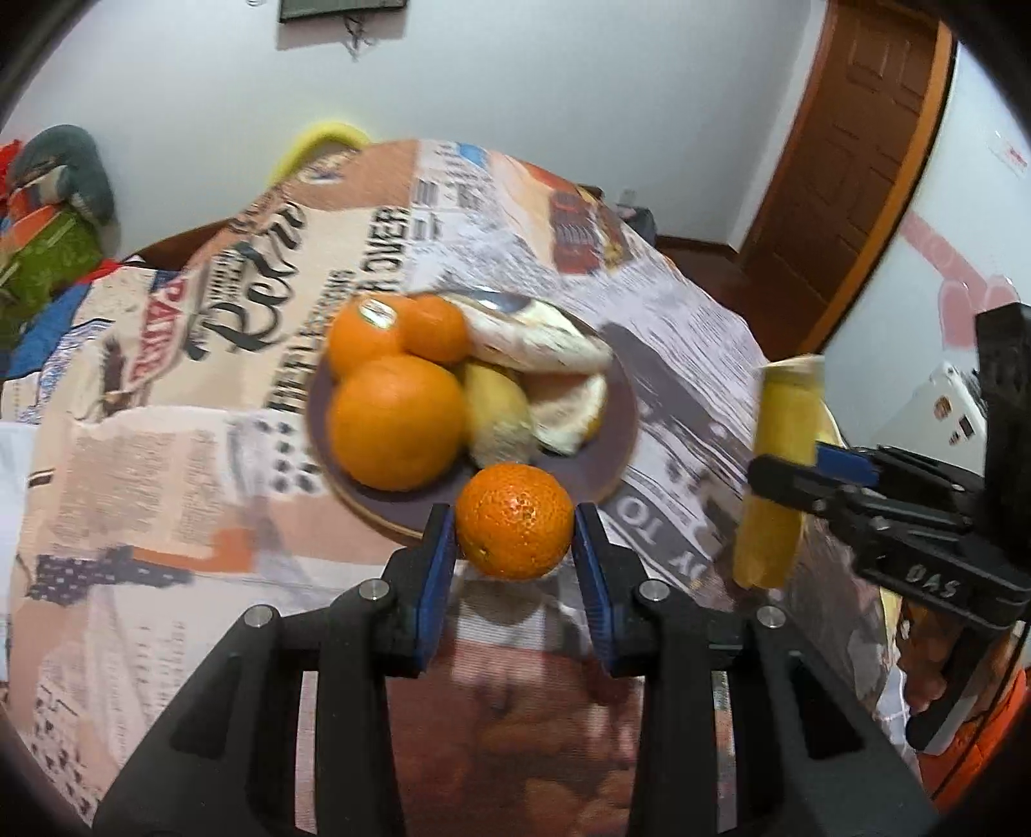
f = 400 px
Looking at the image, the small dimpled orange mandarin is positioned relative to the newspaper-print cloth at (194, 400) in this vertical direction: down.
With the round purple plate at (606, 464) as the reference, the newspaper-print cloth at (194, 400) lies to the left in the picture.
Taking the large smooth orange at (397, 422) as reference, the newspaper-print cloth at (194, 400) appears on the left side in the photo.
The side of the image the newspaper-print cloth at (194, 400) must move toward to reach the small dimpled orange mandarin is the right.
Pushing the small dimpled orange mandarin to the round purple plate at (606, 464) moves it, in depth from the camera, farther
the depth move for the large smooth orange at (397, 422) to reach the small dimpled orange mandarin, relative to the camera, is closer
